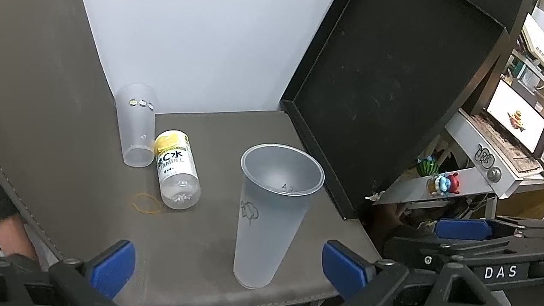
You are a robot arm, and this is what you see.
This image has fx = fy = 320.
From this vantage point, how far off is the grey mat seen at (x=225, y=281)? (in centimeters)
~42.2 cm
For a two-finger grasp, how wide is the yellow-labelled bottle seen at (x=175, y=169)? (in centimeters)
~6.0 cm
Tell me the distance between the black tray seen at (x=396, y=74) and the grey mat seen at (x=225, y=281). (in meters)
~0.430 m
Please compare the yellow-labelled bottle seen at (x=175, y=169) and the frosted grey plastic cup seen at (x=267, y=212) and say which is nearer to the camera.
The frosted grey plastic cup
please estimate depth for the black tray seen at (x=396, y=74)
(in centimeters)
~47.6 cm
